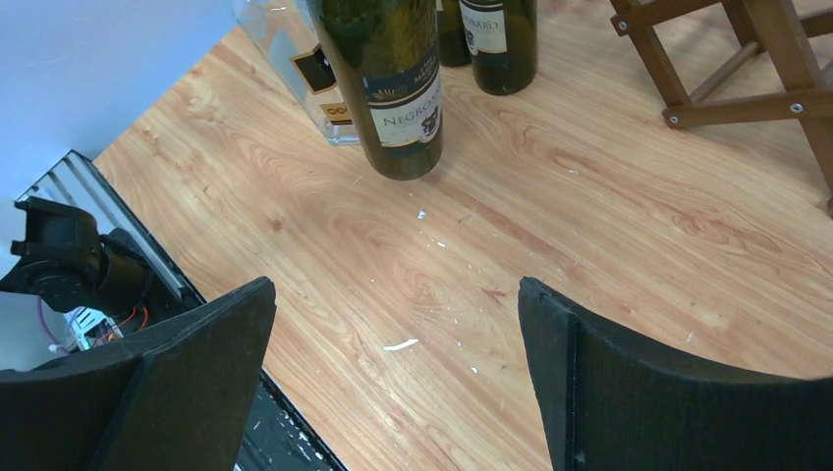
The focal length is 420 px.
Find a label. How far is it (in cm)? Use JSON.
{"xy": [403, 95], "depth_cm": 30.6}
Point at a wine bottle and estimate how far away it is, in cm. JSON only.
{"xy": [455, 58], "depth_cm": 50.8}
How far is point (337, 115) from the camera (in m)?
0.458
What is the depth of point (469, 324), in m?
0.391
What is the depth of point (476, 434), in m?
0.352
